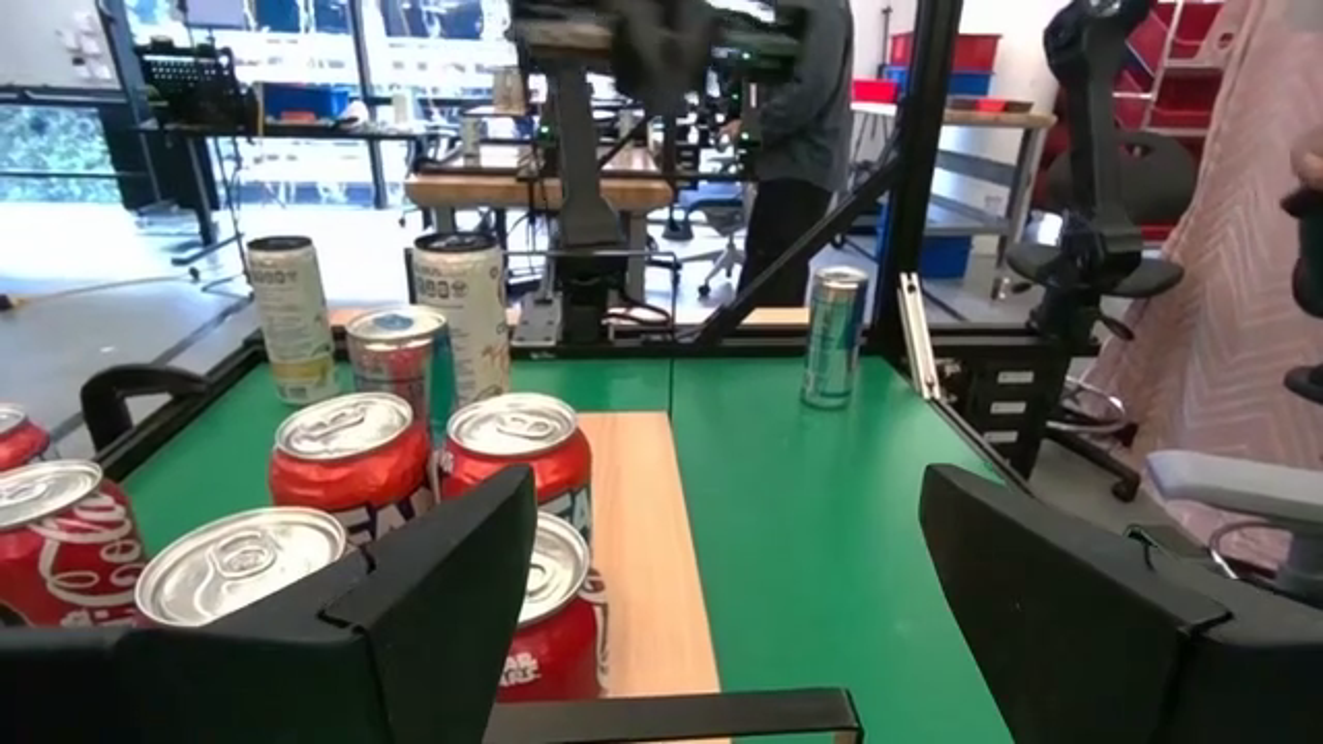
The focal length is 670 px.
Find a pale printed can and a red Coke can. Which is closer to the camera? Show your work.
Pale printed can: at (282, 269), depth ≈ 58.8 cm
Red Coke can: at (517, 426), depth ≈ 28.9 cm
Comparison: 28.9 < 58.8
Closer: red Coke can
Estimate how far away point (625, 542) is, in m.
0.416
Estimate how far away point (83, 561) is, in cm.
30.0
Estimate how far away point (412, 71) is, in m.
3.688
